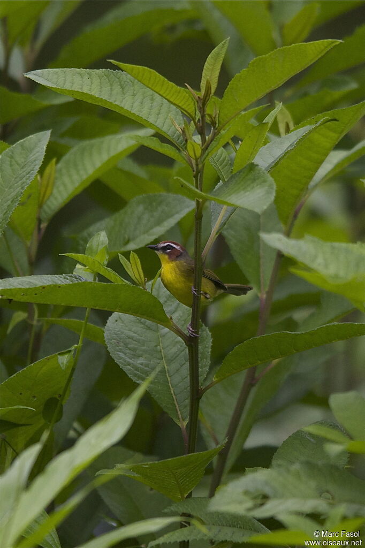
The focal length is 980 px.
### depth of pixel (x=222, y=406)
No need to be exact.
Around 112 centimeters

### delta depth the vertical stalk seen at (x=246, y=383) vs the serrated-edge leaf seen at (x=114, y=96)? No need to be exact.
Around 20 centimeters

### From where this photo was taken, how far away is the green plant stem seen at (x=196, y=328)? No need to be exact.
Around 86 centimeters

### which is nearer, pixel (x=161, y=5) or pixel (x=271, y=78)
Pixel (x=271, y=78)

### What is the Euclidean distance between the vertical stalk seen at (x=246, y=383) and the serrated-edge leaf seen at (x=114, y=96)? No need to be exact.
Around 37 centimeters

### please estimate depth for pixel (x=248, y=219)
No need to be exact.
Around 116 centimeters

### Calculate the distance from pixel (x=222, y=406) to the green plant stem seen at (x=196, y=328). No need to be exact.
Around 29 centimeters

